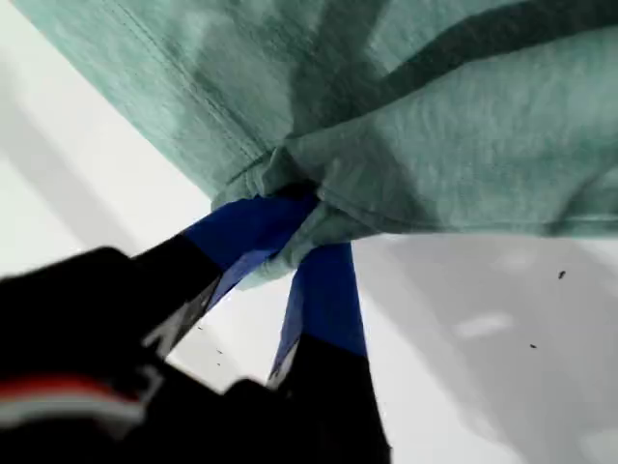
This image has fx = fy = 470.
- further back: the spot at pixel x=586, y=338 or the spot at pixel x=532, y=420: The spot at pixel x=532, y=420
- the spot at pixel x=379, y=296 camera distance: 16.1cm
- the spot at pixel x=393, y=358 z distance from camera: 17.7cm
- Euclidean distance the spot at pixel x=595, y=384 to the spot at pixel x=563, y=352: 1.4cm
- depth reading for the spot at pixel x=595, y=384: 14.4cm
